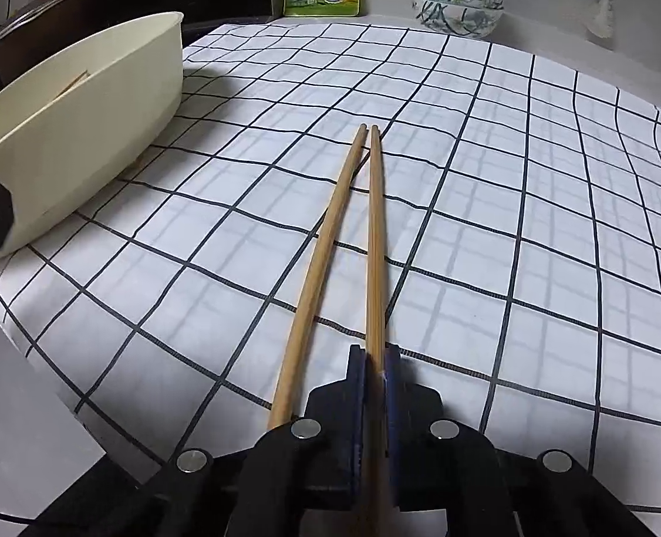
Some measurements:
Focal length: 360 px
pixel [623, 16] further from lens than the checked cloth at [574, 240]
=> Yes.
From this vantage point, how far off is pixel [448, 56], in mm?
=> Approximately 308 millimeters.
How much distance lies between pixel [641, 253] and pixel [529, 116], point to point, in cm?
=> Approximately 15 centimeters.
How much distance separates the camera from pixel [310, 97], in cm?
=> Approximately 26 centimeters.
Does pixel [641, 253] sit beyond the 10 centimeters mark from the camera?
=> Yes.
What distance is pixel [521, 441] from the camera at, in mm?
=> Approximately 104 millimeters.
